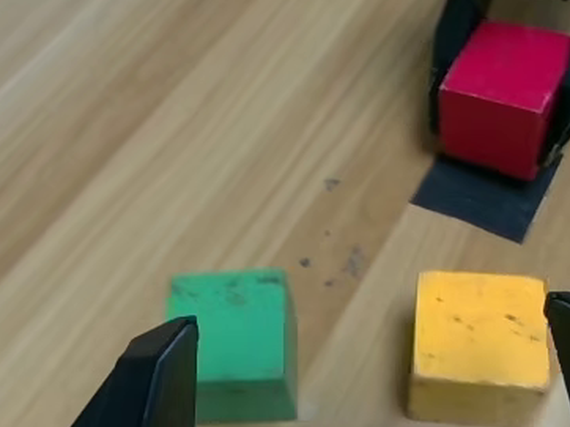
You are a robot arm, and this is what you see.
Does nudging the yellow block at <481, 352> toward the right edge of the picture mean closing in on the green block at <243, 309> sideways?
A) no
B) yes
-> A)
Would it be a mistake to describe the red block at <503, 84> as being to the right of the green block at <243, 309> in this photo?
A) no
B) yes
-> A)
